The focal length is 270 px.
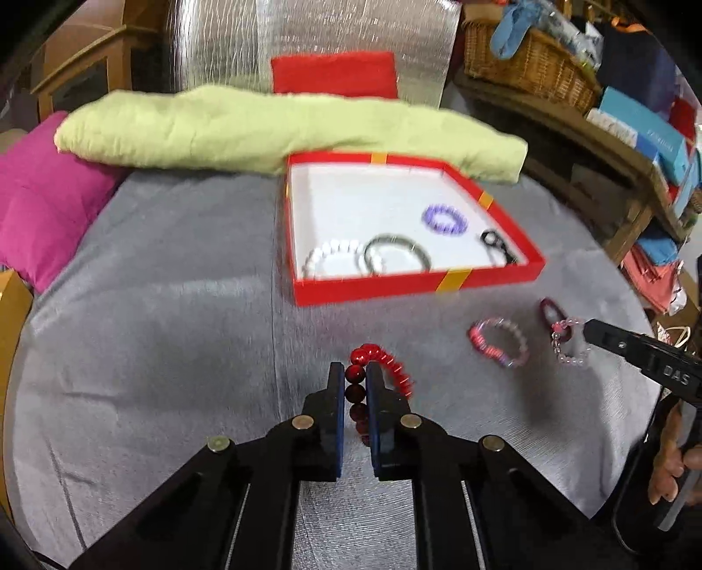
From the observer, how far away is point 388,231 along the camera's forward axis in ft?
0.900

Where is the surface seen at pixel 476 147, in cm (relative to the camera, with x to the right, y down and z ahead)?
(23.0, -28.2, 39.4)

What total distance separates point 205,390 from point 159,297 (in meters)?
0.106

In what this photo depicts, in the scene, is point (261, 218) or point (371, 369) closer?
point (371, 369)

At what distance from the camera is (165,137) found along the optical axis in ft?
0.805

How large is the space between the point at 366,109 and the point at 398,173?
0.141 meters

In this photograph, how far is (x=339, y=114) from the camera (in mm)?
340

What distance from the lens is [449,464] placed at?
0.179 feet

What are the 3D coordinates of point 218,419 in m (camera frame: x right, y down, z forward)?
(-0.083, 0.074, 0.143)

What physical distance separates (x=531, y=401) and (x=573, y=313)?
15.0 centimetres

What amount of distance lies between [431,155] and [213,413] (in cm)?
45.8

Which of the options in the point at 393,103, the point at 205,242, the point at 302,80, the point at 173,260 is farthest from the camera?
the point at 302,80

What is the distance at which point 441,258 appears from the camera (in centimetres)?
25.4

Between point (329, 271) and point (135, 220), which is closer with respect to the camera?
point (329, 271)

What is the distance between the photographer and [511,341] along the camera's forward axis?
19.9 centimetres

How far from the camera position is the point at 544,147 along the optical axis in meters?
0.695

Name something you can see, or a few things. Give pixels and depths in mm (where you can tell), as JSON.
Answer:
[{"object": "grey cloth", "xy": [154, 329], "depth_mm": 176}, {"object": "magenta pillow", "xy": [35, 197]}, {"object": "green cushion", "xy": [263, 132], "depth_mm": 298}, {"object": "red bead bracelet", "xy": [386, 364]}, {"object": "wicker basket", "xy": [527, 53]}]

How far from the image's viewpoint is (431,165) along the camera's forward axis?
1.299 ft
